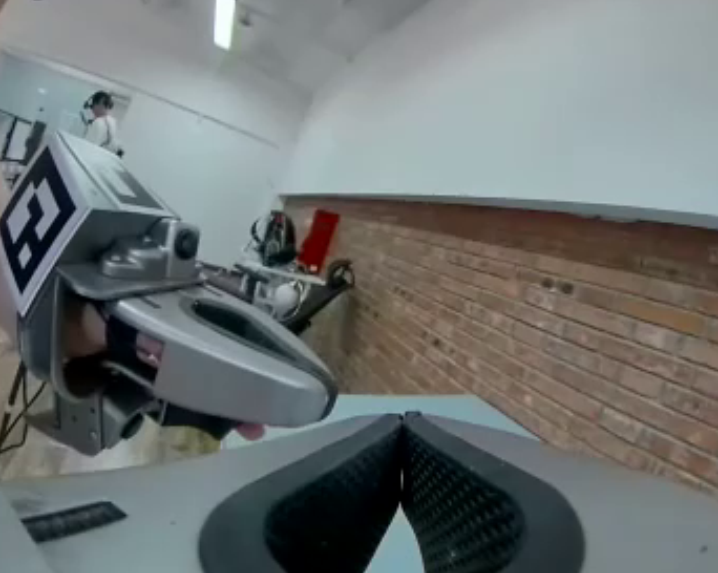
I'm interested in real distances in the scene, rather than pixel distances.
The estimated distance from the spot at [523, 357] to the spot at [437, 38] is 184 cm.
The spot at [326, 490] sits 8 cm from the camera.
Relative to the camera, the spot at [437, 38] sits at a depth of 154 cm.
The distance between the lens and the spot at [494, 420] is 85 cm.
